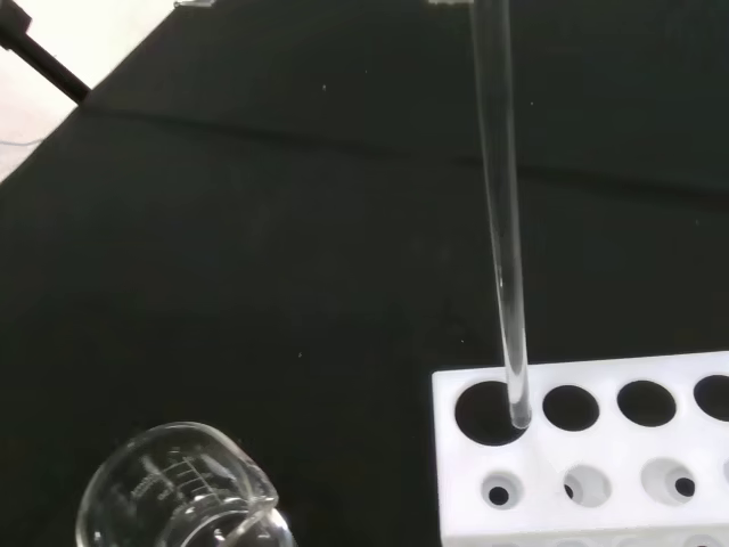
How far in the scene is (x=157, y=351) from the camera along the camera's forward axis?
0.45 meters

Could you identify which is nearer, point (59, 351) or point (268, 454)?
point (268, 454)

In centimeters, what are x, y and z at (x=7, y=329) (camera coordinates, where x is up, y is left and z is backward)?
(-3.8, 24.6, -48.0)

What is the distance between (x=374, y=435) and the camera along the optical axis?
382 mm

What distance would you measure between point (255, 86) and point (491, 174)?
1.550 feet

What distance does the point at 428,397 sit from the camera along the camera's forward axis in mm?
392

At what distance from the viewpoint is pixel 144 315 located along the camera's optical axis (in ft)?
1.54

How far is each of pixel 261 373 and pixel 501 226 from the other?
0.25m

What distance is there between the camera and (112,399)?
428 millimetres

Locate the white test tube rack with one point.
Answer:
[592, 456]

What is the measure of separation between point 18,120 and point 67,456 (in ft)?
6.71

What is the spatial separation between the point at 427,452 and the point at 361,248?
0.516 feet

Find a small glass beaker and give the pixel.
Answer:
(182, 491)

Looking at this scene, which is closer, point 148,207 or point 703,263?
point 703,263

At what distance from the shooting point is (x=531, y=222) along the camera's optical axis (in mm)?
464

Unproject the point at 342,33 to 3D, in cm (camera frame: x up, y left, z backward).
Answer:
(22.8, 2.4, -66.0)

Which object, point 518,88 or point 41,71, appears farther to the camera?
point 41,71

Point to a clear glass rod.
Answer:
(502,218)

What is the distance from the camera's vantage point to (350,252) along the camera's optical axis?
0.47m

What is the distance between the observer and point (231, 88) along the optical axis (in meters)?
0.63
